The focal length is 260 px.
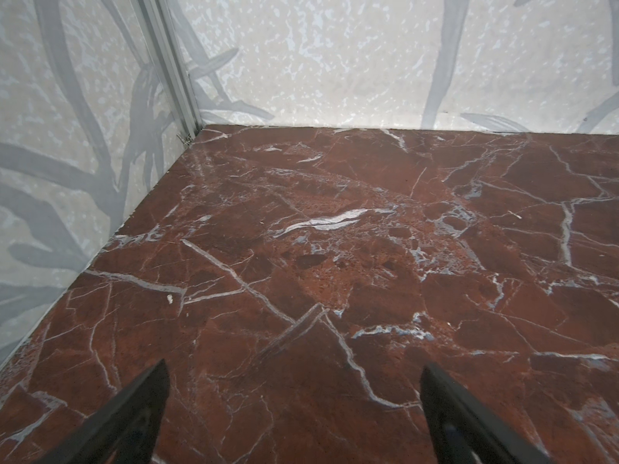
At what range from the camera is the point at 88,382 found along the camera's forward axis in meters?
0.17

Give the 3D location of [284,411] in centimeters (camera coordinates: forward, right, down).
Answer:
(15.9, -1.6, 10.3)

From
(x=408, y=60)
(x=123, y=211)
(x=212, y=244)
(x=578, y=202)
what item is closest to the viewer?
(x=212, y=244)

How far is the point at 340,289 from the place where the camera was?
0.704 feet

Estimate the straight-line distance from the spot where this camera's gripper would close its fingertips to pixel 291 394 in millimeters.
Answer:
85

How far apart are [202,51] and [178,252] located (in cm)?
31.0

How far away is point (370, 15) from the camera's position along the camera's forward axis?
33.8 centimetres

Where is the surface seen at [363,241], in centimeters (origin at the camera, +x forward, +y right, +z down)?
(24.7, 4.9, 0.8)

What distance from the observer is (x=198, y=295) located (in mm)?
212

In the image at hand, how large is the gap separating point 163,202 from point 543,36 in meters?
0.49

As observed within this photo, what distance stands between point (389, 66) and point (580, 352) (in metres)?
0.35

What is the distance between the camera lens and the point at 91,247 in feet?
0.98

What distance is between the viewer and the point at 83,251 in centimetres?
29.0

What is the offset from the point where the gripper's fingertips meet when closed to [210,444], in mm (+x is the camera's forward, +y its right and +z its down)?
(54, -51, 65)

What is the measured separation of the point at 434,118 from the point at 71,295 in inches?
19.31

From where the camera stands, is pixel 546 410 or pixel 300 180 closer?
pixel 546 410

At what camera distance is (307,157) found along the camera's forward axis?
0.34 metres

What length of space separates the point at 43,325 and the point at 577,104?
2.110 feet

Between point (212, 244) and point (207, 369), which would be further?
point (212, 244)

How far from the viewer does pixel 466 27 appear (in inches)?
13.21

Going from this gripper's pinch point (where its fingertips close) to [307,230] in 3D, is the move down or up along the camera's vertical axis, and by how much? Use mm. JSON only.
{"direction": "up", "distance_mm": 52}

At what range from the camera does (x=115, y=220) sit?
330mm

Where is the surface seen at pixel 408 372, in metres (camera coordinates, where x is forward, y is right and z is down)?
(0.173, 0.063, 0.085)

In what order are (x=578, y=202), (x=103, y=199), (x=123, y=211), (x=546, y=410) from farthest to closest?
(x=123, y=211), (x=103, y=199), (x=578, y=202), (x=546, y=410)

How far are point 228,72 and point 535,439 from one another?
0.49 meters

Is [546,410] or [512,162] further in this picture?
[512,162]

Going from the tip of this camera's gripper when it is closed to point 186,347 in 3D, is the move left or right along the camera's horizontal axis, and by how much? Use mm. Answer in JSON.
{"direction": "left", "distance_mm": 83}
